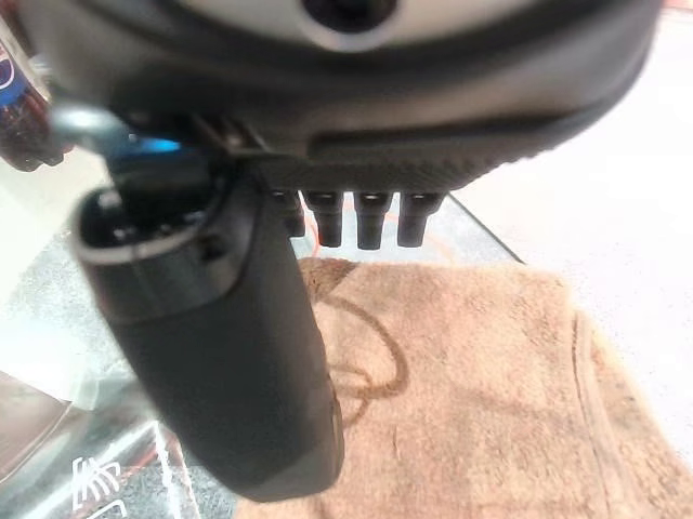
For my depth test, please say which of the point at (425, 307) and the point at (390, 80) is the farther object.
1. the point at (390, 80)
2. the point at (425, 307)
2
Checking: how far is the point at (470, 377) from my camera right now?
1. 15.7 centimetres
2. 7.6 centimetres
1
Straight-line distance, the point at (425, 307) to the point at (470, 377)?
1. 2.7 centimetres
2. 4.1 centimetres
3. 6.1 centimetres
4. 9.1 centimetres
2
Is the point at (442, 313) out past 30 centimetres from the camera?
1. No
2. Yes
1
